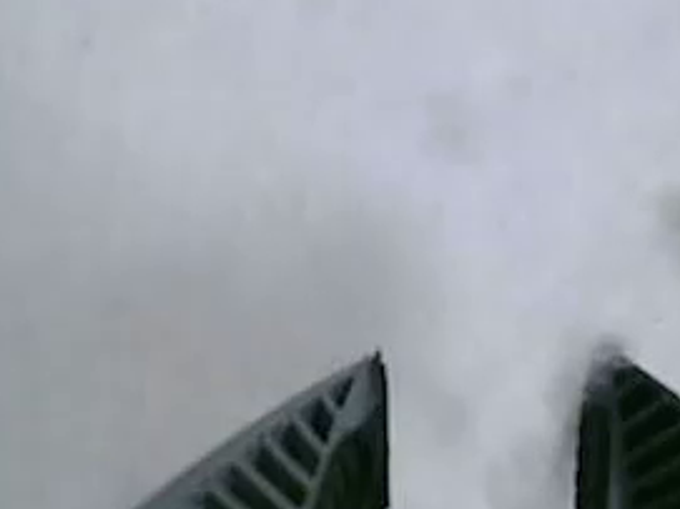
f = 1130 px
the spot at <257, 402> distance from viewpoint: 17.1 cm.
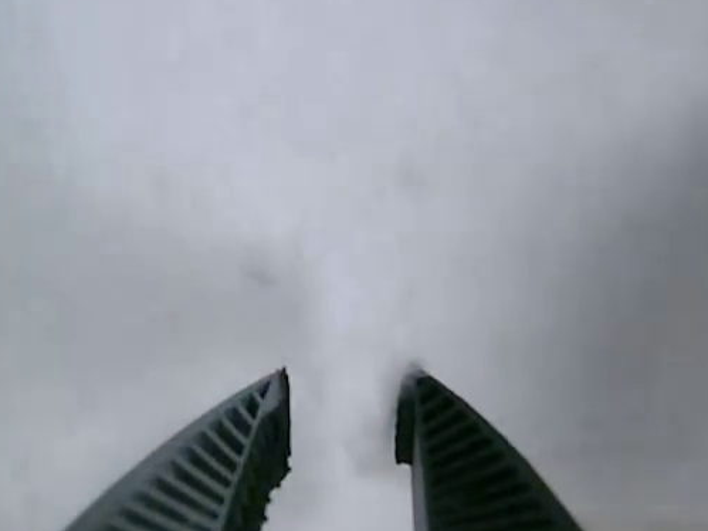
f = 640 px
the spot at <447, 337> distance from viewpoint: 16.1 cm.
